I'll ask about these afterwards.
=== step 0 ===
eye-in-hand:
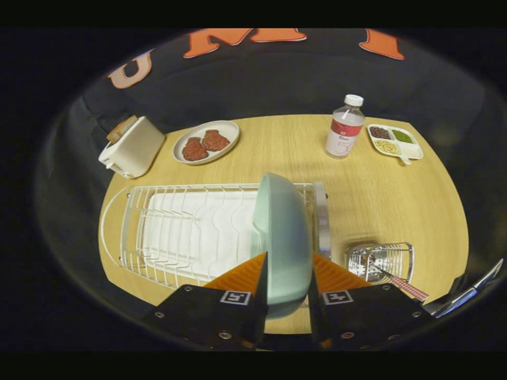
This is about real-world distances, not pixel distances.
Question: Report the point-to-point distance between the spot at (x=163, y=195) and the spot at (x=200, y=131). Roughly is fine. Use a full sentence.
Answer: Measured in 3D, the distance from the spot at (x=163, y=195) to the spot at (x=200, y=131) is 23 cm.

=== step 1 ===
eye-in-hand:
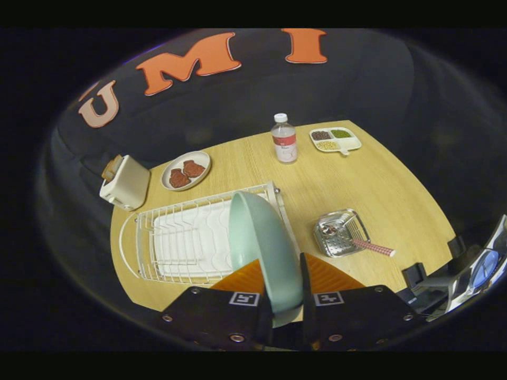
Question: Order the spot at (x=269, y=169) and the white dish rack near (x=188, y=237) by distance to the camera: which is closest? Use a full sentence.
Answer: Of the spot at (x=269, y=169) and the white dish rack near (x=188, y=237), the camera is closer to the white dish rack near (x=188, y=237).

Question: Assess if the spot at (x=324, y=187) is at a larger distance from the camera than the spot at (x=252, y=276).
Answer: yes

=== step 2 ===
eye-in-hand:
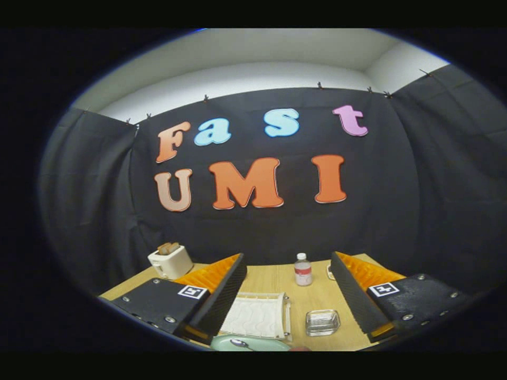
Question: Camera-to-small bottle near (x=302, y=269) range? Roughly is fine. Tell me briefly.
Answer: The depth of the small bottle near (x=302, y=269) is 47 cm.

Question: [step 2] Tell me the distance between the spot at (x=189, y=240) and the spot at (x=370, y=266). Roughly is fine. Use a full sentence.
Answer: A string stretched from the spot at (x=189, y=240) to the spot at (x=370, y=266) would measure 86 cm.

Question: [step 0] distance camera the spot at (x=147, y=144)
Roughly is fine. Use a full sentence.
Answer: The spot at (x=147, y=144) has a depth from the camera of 38 cm.

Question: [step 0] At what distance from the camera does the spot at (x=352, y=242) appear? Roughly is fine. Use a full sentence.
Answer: The camera sees the spot at (x=352, y=242) at a depth of 21 cm.

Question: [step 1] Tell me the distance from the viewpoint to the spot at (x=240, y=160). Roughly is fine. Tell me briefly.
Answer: The depth of the spot at (x=240, y=160) is 49 cm.

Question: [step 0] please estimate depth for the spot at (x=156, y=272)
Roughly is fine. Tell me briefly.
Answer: The spot at (x=156, y=272) is at a depth of 24 cm.

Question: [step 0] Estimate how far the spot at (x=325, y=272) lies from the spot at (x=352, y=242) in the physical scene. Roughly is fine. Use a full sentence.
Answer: A straight line from the spot at (x=352, y=242) to the spot at (x=325, y=272) would be 17 cm long.

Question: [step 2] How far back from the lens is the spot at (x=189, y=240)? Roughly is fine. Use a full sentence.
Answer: Seen from the camera, the spot at (x=189, y=240) lies at a depth of 76 cm.

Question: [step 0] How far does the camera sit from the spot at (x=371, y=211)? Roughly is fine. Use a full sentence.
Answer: The estimated depth of the spot at (x=371, y=211) from the camera is 22 cm.

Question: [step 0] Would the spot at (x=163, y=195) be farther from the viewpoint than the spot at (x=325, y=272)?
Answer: yes

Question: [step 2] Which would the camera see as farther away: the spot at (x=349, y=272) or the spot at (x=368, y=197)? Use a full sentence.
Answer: Depth comparison of the spot at (x=349, y=272) and the spot at (x=368, y=197): the farther is the spot at (x=368, y=197).

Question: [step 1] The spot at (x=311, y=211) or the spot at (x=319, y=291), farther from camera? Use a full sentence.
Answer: Between the spot at (x=311, y=211) and the spot at (x=319, y=291), the more distant from the lens is the spot at (x=311, y=211).

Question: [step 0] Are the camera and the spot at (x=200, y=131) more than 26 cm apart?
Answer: yes

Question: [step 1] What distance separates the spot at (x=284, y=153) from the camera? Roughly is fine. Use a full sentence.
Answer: From where the picture was taken, the spot at (x=284, y=153) is about 41 cm away.

